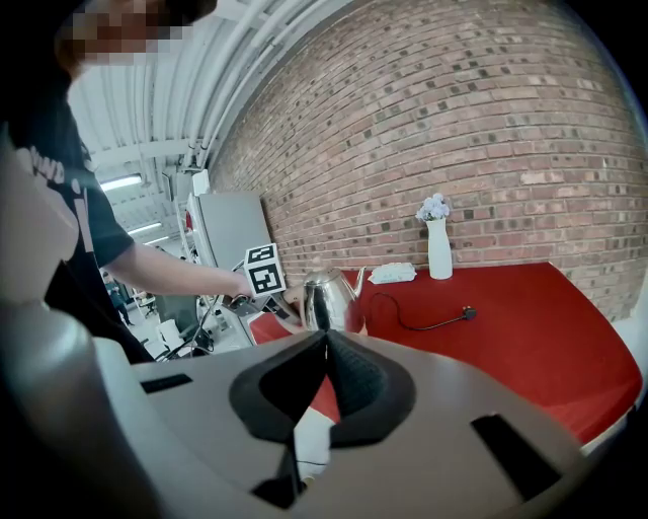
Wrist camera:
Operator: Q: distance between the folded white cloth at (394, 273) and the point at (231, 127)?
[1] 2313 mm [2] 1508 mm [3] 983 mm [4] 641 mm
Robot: 1
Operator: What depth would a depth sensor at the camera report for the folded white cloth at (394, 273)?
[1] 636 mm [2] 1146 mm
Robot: 1
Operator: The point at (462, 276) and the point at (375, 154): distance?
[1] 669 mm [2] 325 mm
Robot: 1
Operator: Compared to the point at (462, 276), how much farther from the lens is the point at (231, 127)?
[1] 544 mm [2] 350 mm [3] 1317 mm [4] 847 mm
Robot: 4
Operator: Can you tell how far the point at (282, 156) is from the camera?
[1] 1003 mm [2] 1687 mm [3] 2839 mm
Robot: 1
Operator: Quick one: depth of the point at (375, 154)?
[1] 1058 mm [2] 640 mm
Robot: 2
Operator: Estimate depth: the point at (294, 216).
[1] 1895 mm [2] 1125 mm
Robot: 2
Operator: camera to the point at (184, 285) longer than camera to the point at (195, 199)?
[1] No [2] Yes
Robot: 1
